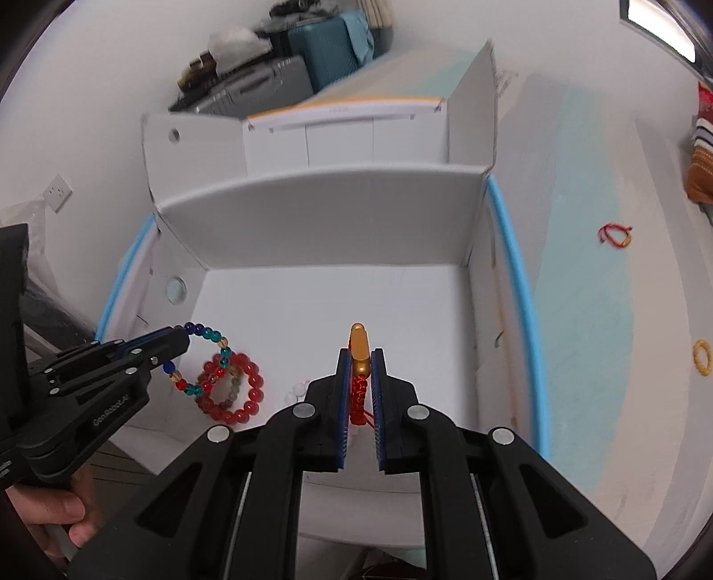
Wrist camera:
Input: checking depth order, pixel <343, 154> or pixel <282, 365> nearer the camera? Return JSON.
Output: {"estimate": "pixel <282, 365>"}
Input: Find the distance between pixel <326, 398> and the camera. Give it in cm. Return JSON.
Output: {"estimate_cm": 8.5}
Input: Find the depth of pixel <417, 157>. Give it in cm. Return JSON.
Output: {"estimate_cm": 38.3}
